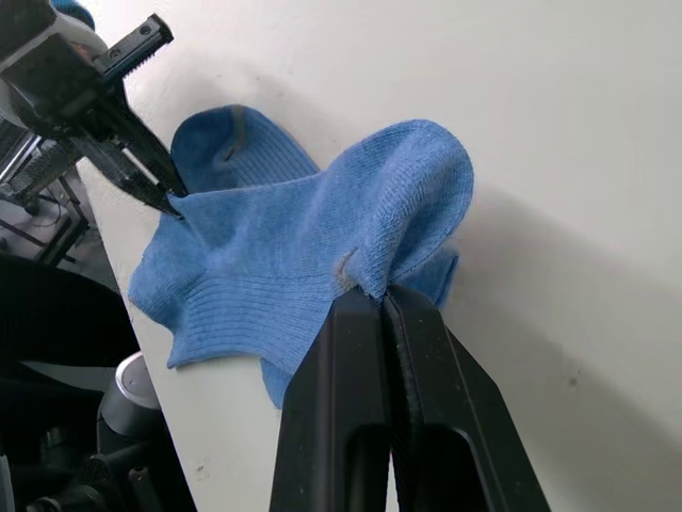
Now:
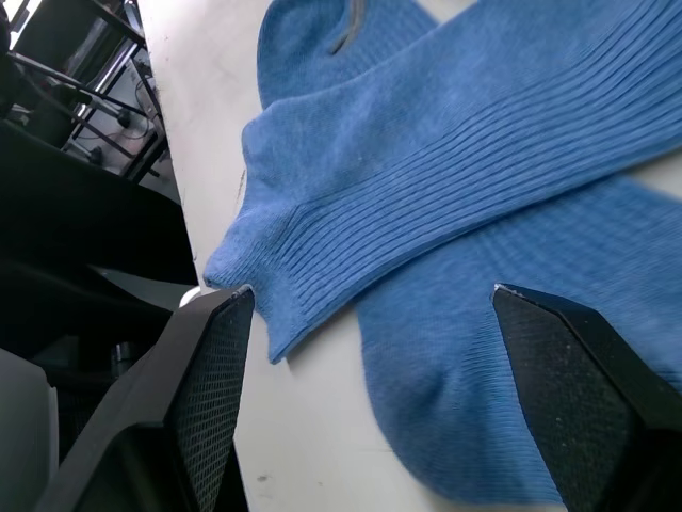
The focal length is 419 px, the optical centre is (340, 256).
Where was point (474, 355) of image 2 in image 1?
hidden
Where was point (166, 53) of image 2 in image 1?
hidden
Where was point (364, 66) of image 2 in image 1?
[248, 169]
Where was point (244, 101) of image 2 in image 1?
hidden
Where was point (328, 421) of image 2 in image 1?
[243, 412]
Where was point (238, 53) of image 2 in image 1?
hidden
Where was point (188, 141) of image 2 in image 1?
[118, 229]
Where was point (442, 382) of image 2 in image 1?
hidden
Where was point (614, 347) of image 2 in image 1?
on the gripper
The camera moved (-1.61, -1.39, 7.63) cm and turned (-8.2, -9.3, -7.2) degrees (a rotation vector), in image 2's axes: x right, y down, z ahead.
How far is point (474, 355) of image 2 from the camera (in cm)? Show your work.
Match in image 1: hidden, so can't triangulate
Depth by eye ≈ 10.8 cm
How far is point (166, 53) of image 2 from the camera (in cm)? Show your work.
Match in image 1: hidden, so can't triangulate
Depth by eye ≈ 32.7 cm
